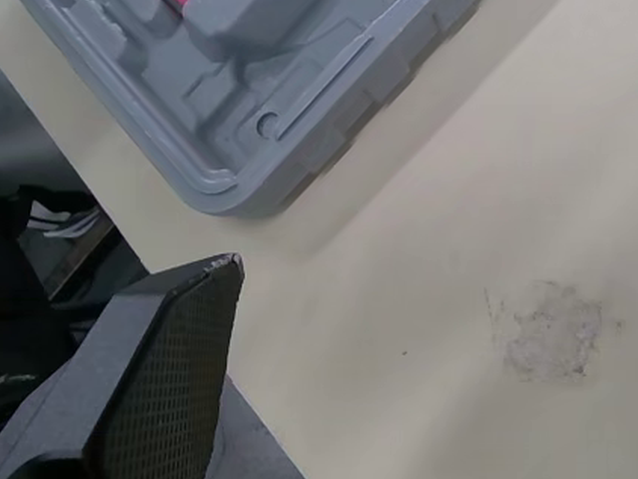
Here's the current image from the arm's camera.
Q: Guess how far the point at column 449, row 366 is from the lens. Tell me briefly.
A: Roughly 143mm from the viewpoint.
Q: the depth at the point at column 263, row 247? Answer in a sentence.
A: It's about 170mm away.
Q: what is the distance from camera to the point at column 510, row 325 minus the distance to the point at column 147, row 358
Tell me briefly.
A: by 70mm
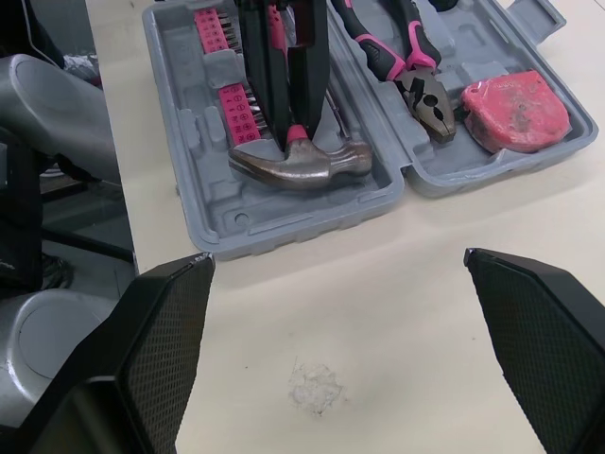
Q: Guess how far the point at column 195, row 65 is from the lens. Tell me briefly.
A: Roughly 252mm from the viewpoint.
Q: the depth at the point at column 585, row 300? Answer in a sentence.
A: It's about 65mm away.
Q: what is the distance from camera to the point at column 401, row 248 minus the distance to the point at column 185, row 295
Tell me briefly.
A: by 129mm
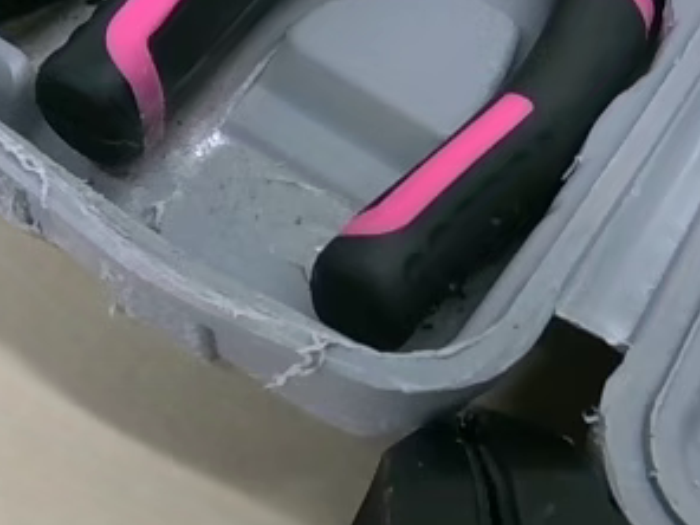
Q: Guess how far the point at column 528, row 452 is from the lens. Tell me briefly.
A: Roughly 81mm from the viewpoint.
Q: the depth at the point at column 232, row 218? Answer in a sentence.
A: It's about 107mm away.
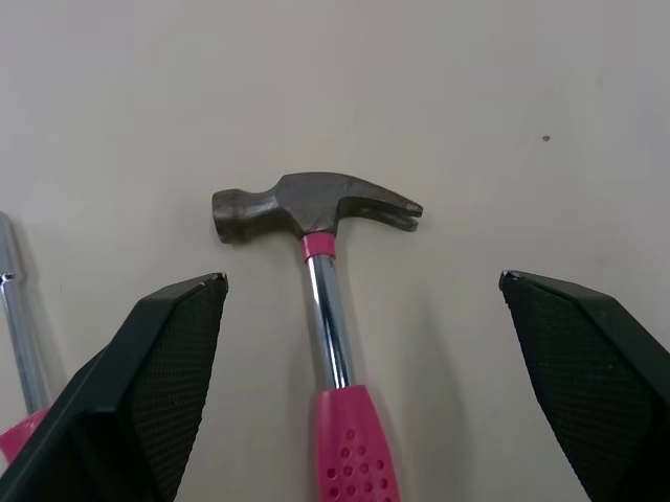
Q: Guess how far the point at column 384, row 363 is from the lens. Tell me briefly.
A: Roughly 142mm from the viewpoint.
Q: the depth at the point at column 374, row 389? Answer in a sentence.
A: It's about 139mm away.
